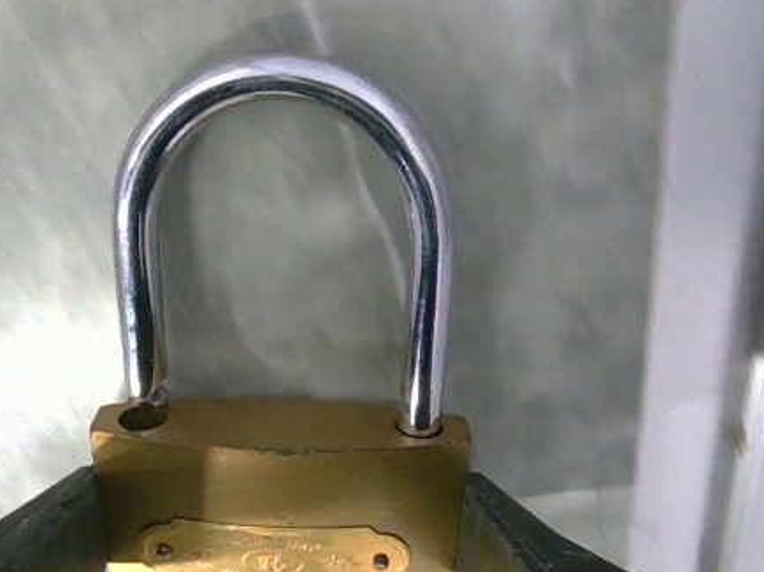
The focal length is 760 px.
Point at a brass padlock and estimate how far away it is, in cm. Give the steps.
Position in the image: (283, 500)
Edge pixels: (124, 341), (442, 373)
Apparent size = √((442 - 124)² + (373 - 341)²) = 320 px
Physical size ≈ 5.5 cm
Depth = focal length × physical size / apparent size = 760 × 5.5 / 320 = 13.1 cm
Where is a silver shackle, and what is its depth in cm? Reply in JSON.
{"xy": [278, 76], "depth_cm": 11.2}
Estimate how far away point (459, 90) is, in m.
0.117
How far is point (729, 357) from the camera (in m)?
0.142
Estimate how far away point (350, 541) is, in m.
0.136
